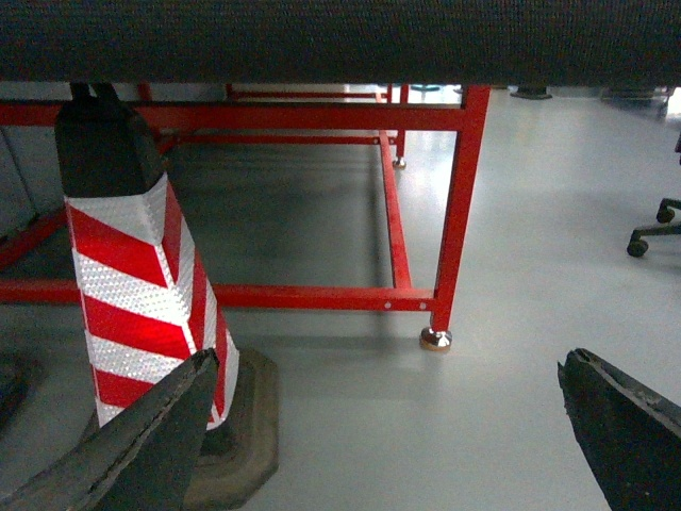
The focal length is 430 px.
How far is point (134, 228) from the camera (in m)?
0.572
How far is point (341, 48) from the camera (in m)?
0.178
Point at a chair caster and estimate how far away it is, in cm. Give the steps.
Pixel: (433, 341)
Opposite edges: (421, 337), (450, 343)
Size in the image = √((450 − 421)² + (343 − 337)²) = 30 px
True size ≈ 7.1 cm
Distance = focal length × true size ÷ size in the image = 430 × 7.1 ÷ 30 = 101.8 cm
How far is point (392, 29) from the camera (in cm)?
17.1
